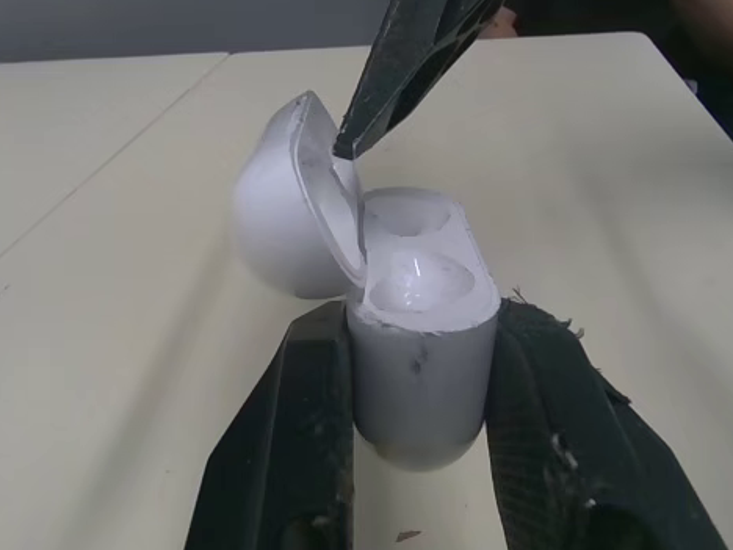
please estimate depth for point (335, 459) 0.063 meters
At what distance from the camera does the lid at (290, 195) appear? 0.080 meters
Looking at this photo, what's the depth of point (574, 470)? 0.061 meters
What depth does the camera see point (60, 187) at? 0.380 meters
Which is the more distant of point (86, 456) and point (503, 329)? Point (86, 456)
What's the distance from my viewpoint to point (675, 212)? 0.294 meters
